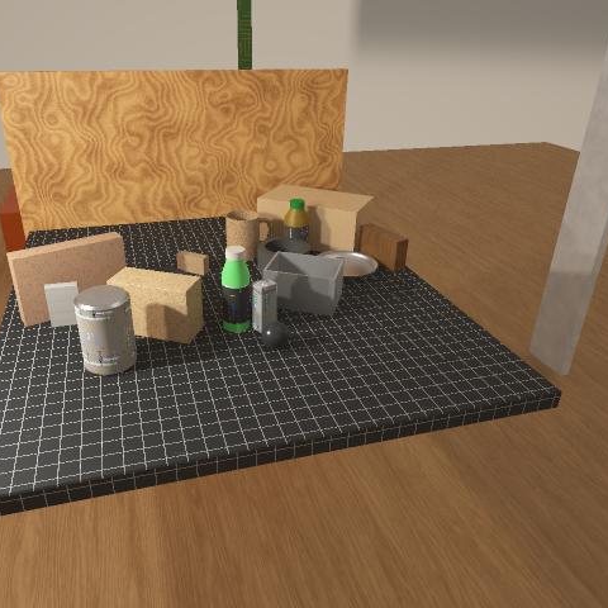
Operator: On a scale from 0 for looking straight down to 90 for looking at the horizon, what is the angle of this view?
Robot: ~63 deg
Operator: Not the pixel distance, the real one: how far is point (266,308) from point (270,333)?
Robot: ~6.3 cm
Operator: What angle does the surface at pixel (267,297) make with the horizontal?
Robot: ~90 deg
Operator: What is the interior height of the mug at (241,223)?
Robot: ~8.4 cm
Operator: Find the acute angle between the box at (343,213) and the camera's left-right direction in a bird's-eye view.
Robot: ~22 deg
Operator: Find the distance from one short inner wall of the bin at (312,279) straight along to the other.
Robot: ~11.7 cm
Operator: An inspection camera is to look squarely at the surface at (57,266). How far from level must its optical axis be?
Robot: ~0 deg
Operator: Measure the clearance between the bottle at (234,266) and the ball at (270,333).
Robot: ~4.8 cm
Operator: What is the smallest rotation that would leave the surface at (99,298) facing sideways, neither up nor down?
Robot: ~90 deg
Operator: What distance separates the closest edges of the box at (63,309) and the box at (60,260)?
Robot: ~1.2 cm
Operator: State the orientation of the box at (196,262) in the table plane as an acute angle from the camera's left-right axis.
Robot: ~22 deg
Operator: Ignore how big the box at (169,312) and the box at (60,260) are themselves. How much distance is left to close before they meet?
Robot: ~5.8 cm
